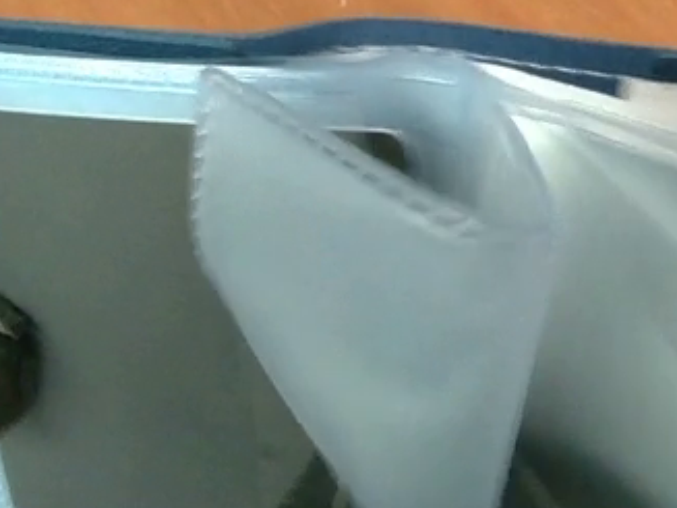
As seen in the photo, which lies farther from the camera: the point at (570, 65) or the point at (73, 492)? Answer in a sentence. My answer is the point at (73, 492).
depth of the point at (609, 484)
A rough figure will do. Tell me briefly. Looks like 8 cm.
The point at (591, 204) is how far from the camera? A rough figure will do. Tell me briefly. 7 cm from the camera.
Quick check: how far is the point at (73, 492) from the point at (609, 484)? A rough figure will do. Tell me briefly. Roughly 6 cm.
